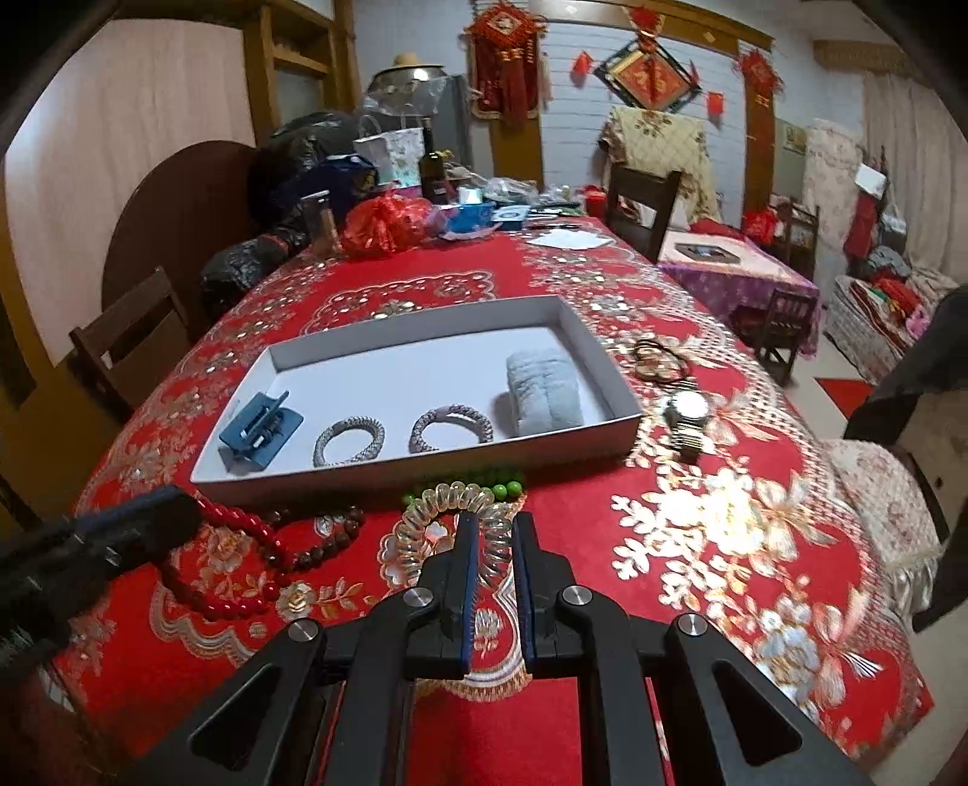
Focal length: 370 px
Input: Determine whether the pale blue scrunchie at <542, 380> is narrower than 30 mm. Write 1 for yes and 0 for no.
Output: 0
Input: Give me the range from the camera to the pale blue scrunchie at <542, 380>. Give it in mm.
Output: Maybe 261 mm.
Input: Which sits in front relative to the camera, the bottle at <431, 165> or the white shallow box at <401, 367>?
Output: The white shallow box is nearer the lens.
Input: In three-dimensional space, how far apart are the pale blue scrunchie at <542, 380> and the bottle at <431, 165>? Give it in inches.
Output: Just about 36.8 in.
